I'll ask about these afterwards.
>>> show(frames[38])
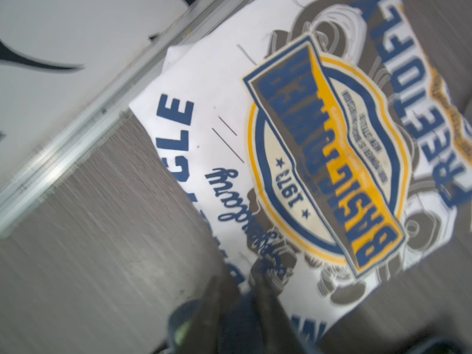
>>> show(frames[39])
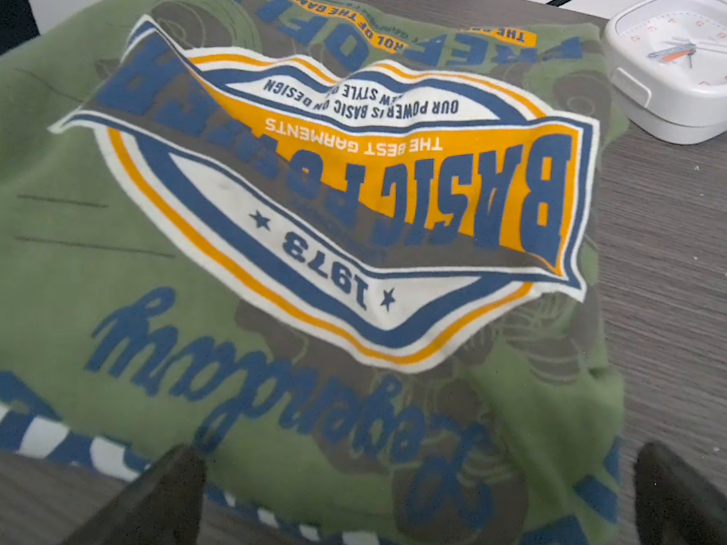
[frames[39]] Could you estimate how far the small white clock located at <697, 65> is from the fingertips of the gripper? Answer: 29.1 cm.
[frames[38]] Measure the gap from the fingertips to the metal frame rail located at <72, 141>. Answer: 19.4 cm.
